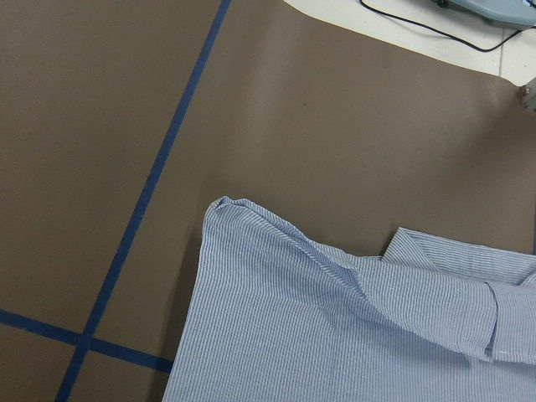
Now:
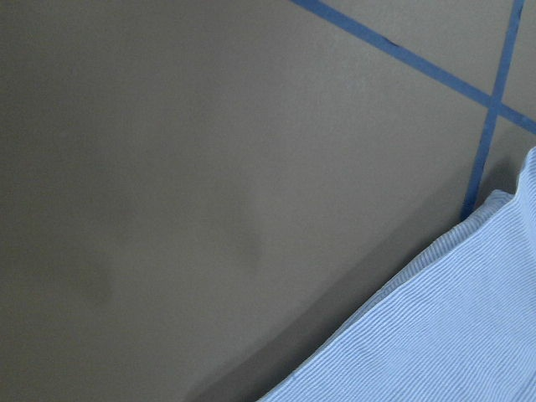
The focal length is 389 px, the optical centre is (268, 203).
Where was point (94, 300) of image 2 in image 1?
out of view
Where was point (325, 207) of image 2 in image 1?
out of view
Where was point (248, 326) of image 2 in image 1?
out of view
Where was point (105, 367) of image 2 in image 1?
out of view
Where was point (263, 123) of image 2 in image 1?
out of view
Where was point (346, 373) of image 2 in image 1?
out of view
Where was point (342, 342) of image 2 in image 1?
out of view
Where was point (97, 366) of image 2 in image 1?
out of view
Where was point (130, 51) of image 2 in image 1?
out of view
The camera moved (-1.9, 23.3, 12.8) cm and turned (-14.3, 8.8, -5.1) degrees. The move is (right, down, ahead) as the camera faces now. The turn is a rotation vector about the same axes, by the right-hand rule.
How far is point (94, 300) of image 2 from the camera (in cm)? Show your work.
Same point in image 1: out of view, so can't triangulate
Depth by eye: about 20.5 cm
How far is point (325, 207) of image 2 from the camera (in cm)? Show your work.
Same point in image 1: out of view, so can't triangulate
Depth by eye: about 24.6 cm
